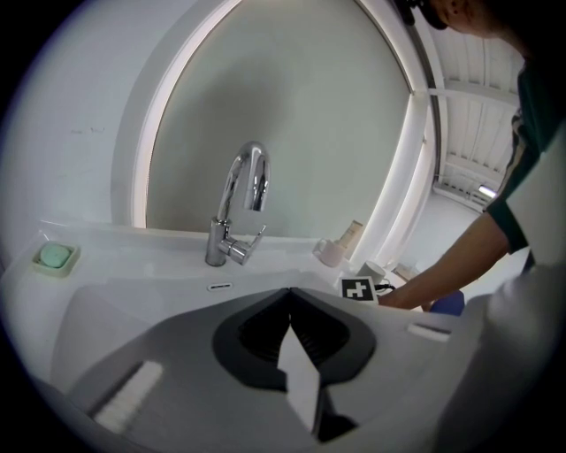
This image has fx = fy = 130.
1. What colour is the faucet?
The faucet is shiny silver.
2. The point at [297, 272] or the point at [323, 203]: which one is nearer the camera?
The point at [297, 272]
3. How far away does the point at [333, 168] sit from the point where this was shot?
Around 648mm
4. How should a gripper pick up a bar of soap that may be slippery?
Grip it by its sides with gentle, even pressure so it doesn't slip out.
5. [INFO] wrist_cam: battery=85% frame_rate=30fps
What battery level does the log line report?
85%
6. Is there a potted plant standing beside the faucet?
No, there is no potted plant beside the faucet.
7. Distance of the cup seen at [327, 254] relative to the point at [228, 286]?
Around 366mm
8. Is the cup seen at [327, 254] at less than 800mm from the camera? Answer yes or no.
Yes
